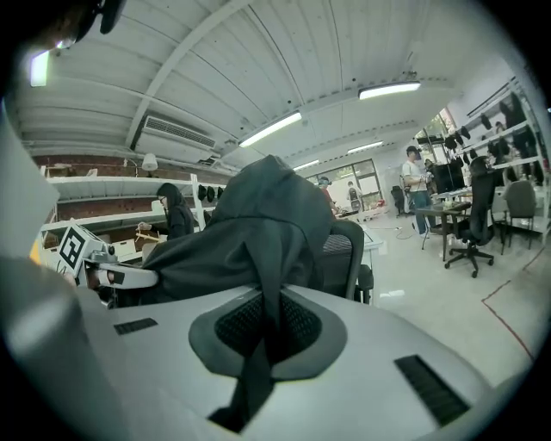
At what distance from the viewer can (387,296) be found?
117.9cm

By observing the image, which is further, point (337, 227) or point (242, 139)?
point (242, 139)

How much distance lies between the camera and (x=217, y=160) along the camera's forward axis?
8.856ft

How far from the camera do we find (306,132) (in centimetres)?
297.0

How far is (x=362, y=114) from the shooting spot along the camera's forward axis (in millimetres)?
2292

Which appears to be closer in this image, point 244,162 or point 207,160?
point 207,160

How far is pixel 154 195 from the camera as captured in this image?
1.657 meters

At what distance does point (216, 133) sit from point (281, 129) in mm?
1457

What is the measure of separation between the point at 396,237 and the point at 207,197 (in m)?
4.189

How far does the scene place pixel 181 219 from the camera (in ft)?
3.051

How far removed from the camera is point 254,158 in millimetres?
3875

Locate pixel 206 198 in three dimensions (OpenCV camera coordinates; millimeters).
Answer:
(-1172, -338, 2045)

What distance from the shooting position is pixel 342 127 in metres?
2.914

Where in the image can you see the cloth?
(267, 251)

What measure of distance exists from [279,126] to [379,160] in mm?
4749

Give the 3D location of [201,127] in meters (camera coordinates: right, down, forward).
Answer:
(-1.368, -1.687, 1.950)

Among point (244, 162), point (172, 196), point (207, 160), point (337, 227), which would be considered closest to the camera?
point (337, 227)

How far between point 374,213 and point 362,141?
2.794 metres
